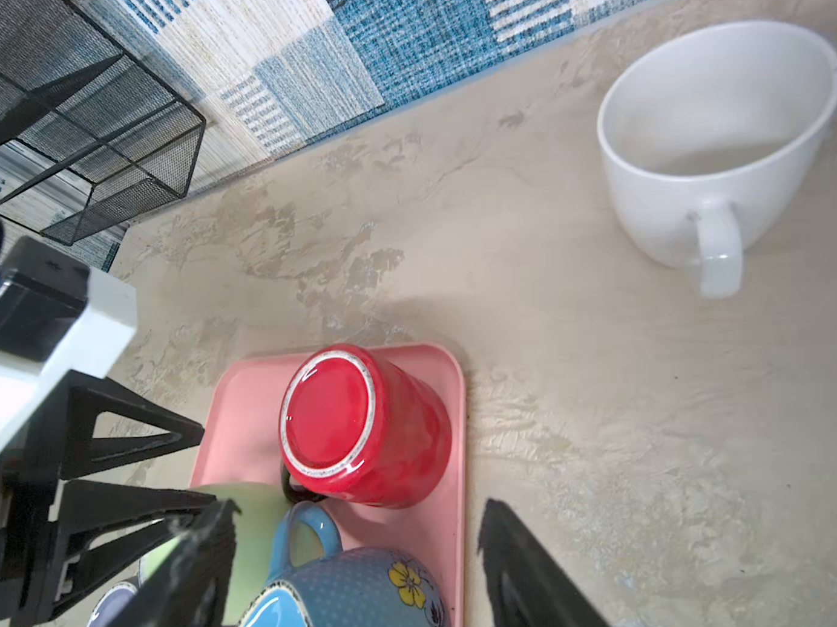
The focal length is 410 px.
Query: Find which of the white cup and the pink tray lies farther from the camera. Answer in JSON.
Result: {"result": "pink tray"}
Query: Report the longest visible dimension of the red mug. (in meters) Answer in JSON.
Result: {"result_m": 0.113}
